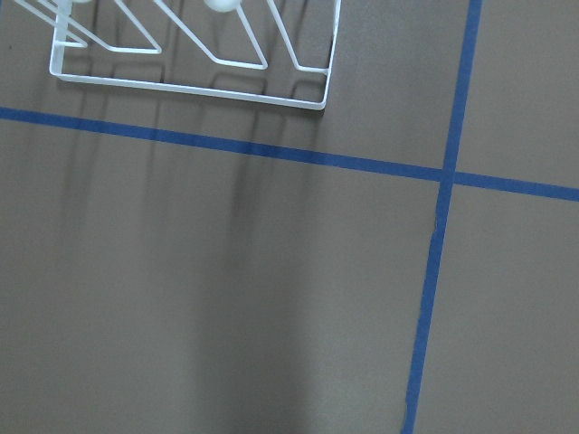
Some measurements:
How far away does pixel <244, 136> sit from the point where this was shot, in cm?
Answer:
That's 34.1 centimeters.
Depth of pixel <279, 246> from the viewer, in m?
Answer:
It's 0.338 meters away.
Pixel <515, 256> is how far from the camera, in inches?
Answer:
About 12.7 inches.
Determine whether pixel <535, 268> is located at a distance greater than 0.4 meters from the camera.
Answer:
Nope.
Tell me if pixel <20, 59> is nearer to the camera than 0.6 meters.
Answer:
Yep.
